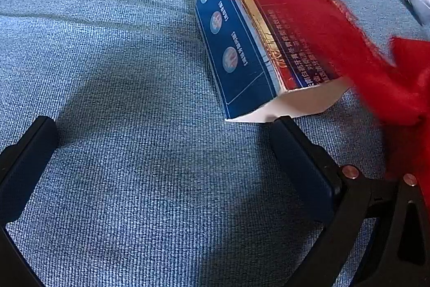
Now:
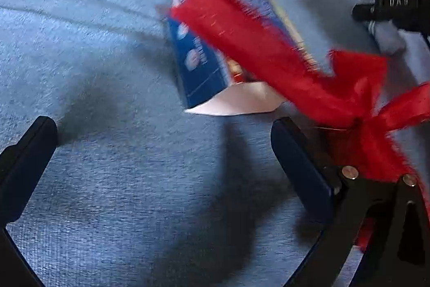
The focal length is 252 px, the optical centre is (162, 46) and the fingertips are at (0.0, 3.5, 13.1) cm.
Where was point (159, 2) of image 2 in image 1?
out of view
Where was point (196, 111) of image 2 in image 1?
[238, 120]
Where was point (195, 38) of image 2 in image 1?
[232, 33]
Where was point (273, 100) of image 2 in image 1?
[327, 100]
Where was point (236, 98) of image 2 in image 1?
[285, 103]
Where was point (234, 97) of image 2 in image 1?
[283, 102]
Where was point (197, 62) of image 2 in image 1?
[236, 62]
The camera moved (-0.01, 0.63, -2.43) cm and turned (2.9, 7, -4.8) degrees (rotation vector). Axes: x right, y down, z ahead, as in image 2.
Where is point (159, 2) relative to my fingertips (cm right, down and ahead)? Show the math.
In image 1: out of view, so can't triangulate
Depth by eye: about 19.9 cm
Right of the camera = (x - centre x) * depth / focal length = (159 - 162) * 19.9 / 252 = -0.2 cm
Down from the camera = (y - centre y) * depth / focal length = (2 - 46) * 19.9 / 252 = -3.5 cm
From the fingertips = (right, down, depth) - fingertips = (-0.2, -3.5, 19.9) - (0.0, 3.5, 13.1) = (-0.2, -7.0, 6.8) cm
Would closing now pinch that exact spot? no
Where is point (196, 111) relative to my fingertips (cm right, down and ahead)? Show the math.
In image 1: (238, 120)
Lens distortion: too large to triangulate
Depth by eye: about 13.1 cm
Right of the camera = (x - centre x) * depth / focal length = (196 - 162) * 13.1 / 252 = 1.8 cm
Down from the camera = (y - centre y) * depth / focal length = (111 - 46) * 13.1 / 252 = 3.4 cm
From the fingertips = (right, down, depth) - fingertips = (1.8, 3.4, 13.1) - (0.0, 3.5, 13.1) = (1.8, -0.1, 0.0) cm
Would closing now pinch that exact spot? yes
